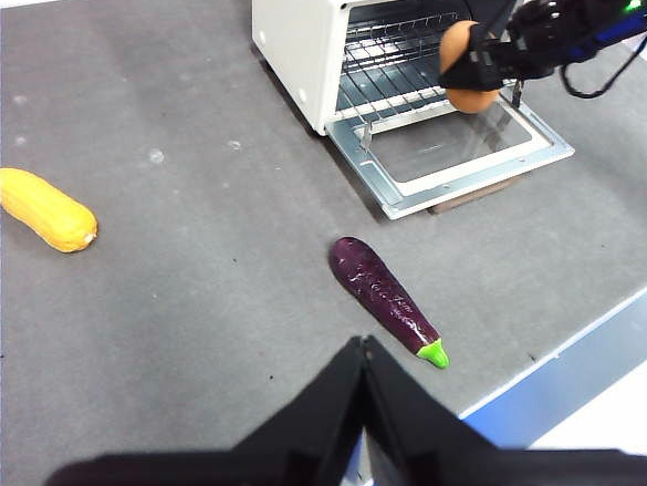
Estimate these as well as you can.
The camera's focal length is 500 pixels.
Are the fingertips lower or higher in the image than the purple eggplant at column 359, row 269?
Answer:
In the image, the fingertips appear lower than the purple eggplant at column 359, row 269.
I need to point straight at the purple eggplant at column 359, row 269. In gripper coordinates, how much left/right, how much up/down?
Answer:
Shift 0.3cm to the left and 12.4cm down.
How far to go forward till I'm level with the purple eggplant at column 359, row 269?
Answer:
Roughly 36.3cm ahead of the tips.
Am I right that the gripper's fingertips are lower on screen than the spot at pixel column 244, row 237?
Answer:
Yes.
